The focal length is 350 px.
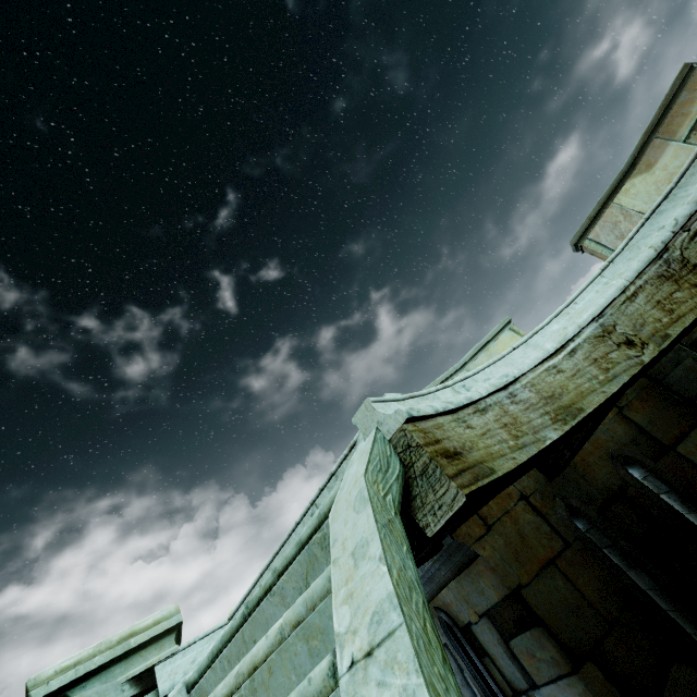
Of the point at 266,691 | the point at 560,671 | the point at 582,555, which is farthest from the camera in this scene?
the point at 582,555

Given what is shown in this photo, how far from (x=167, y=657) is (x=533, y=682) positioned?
12.1 feet

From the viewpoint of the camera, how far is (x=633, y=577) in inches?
157

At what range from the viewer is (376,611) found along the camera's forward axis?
1002 millimetres

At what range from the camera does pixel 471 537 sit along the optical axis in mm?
4184

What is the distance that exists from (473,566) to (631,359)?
10.4 feet

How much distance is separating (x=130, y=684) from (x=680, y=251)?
474 cm

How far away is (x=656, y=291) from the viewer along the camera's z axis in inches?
90.5

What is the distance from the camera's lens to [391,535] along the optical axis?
1.23 meters

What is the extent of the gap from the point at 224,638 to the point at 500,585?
312 cm

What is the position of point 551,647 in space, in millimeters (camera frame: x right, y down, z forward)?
(2034, 2994, 3490)

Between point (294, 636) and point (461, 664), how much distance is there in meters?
4.36

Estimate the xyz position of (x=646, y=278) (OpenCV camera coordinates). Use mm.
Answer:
(2010, -474, 2352)

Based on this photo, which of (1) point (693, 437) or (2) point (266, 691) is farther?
(1) point (693, 437)

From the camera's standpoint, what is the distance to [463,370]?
5.53m

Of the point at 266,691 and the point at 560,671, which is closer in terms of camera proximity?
the point at 266,691

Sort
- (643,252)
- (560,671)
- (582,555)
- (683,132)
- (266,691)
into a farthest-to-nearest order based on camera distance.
(683,132) > (582,555) > (560,671) > (643,252) > (266,691)

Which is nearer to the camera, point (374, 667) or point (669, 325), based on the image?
point (374, 667)

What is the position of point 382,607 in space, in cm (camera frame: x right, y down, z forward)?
(10, 74, 100)

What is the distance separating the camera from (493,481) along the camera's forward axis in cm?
161

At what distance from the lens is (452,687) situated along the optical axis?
849 millimetres

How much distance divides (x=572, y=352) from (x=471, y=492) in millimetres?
1458

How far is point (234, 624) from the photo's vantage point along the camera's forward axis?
6.93 ft
